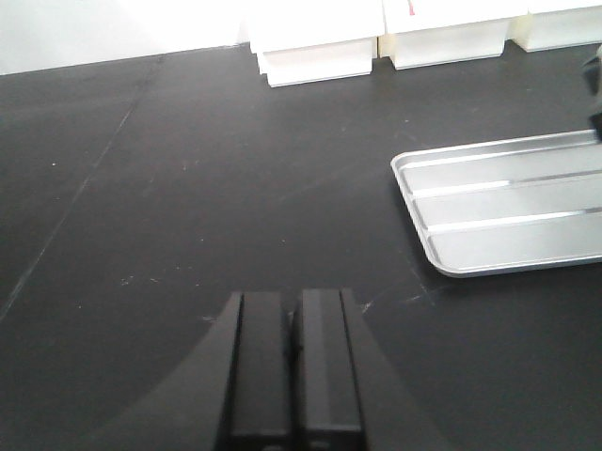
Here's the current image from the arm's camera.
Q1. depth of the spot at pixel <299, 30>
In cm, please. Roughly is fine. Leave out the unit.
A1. 52

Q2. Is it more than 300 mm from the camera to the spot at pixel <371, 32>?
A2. yes

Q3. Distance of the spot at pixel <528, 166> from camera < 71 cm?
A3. yes

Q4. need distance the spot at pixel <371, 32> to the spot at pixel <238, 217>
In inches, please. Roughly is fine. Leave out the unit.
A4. 11

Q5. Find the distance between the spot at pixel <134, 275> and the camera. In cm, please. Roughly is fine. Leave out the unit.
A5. 34

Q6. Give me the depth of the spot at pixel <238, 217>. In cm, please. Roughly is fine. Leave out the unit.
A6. 38

